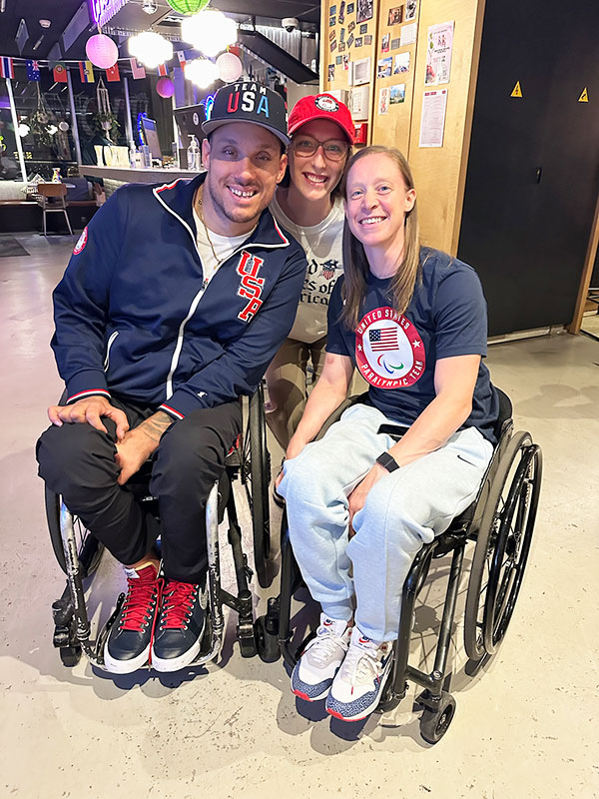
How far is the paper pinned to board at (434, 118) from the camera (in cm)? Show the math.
Edges: (436, 90), (431, 148)
Actual span ~ 33.0 cm
Span in the image = sqrt((436 - 431)**2 + (148 - 90)**2) = 58 px
Focal length ~ 570 px
Depth = focal length * actual span / span in the image = 570 * 33.0 / 58 = 324.3 cm
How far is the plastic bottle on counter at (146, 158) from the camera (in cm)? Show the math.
Edges: (143, 145), (149, 168)
Actual span ~ 24.8 cm
Span in the image = sqrt((149 - 143)**2 + (168 - 145)**2) = 24 px
Depth = focal length * actual span / span in the image = 570 * 24.8 / 24 = 589.0 cm
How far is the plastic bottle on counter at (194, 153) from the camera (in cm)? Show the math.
Edges: (193, 135), (193, 171)
Actual span ~ 32.0 cm
Span in the image = 171 - 135 = 36 px
Depth = focal length * actual span / span in the image = 570 * 32.0 / 36 = 506.7 cm
